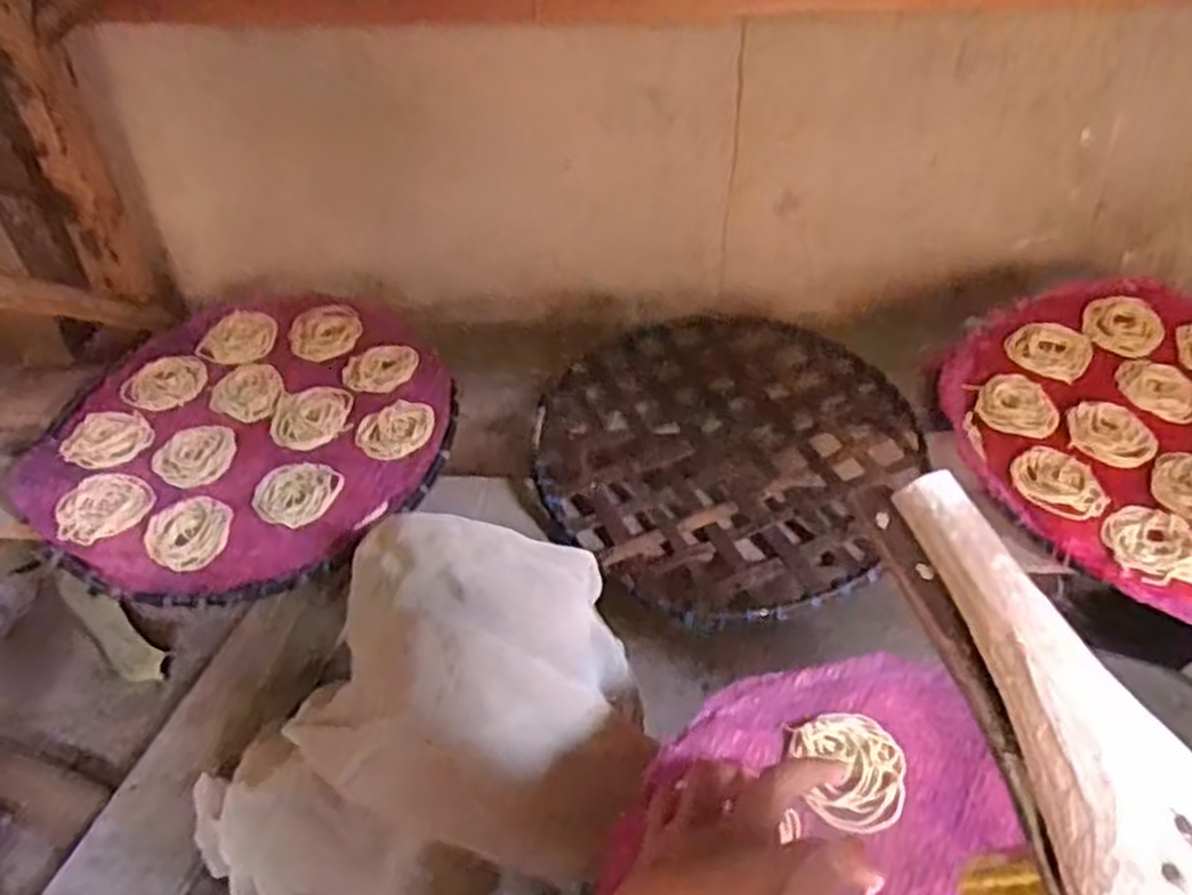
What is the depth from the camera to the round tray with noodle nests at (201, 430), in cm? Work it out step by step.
Edge pixels: (66, 570), (413, 332)
Actual span parallel to the image plane ≈ 38.4 cm
Apparent span = √((413 - 66)² + (570 - 332)²) = 421 px
Focal length ≈ 890 px
Depth = focal length · actual span / apparent span = 890 · 38.4 / 421 = 81.2 cm
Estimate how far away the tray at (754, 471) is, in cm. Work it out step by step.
Edge pixels: (531, 466), (928, 466)
Actual span parallel to the image plane ≈ 35.6 cm
Apparent span = 928 - 531 = 397 px
Depth = focal length · actual span / apparent span = 890 · 35.6 / 397 = 79.8 cm
